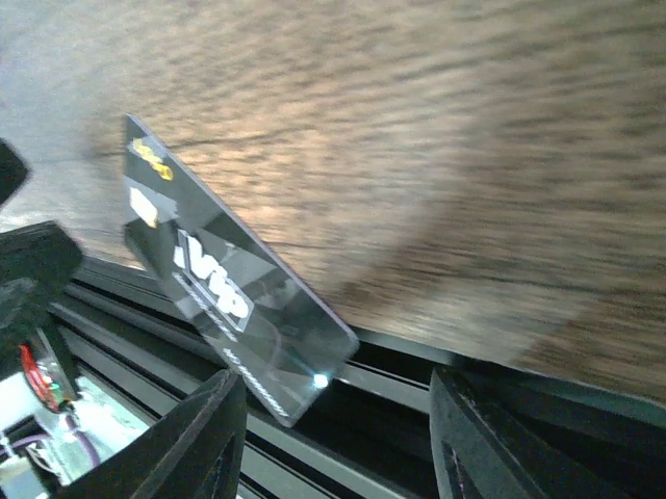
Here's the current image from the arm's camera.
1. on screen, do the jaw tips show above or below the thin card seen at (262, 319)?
below
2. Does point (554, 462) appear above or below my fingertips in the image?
below
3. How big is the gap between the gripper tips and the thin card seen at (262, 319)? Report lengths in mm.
approximately 27 mm
